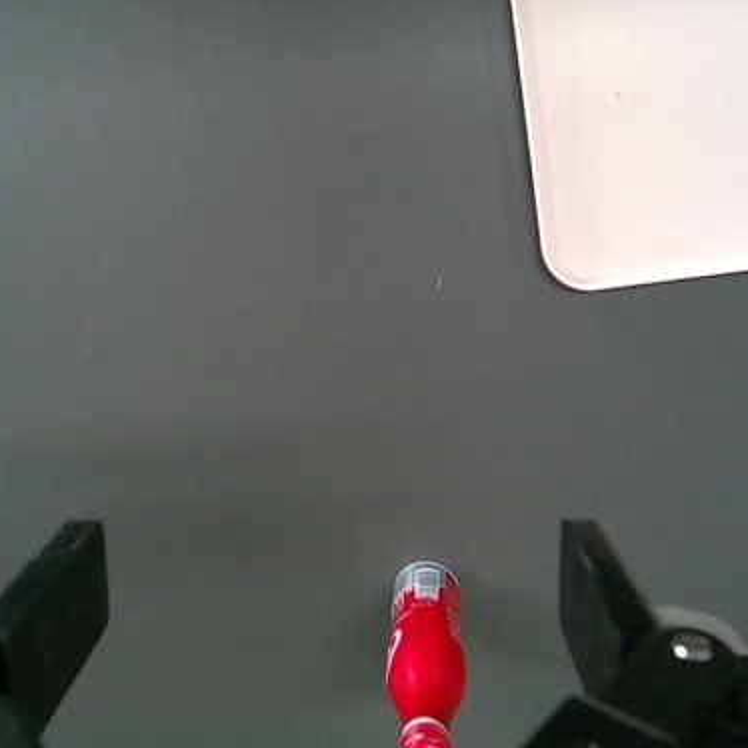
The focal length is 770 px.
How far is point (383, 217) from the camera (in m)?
0.566
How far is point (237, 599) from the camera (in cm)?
60.1
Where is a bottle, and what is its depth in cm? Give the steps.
Position in the image: (425, 657)
Edges: (389, 655), (463, 655)
Span in the image = 463 - 389 = 74 px
Actual span ≈ 4.8 cm
Distance = focal length * actual span / span in the image = 770 * 4.8 / 74 = 49.9 cm
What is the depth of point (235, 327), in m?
0.579
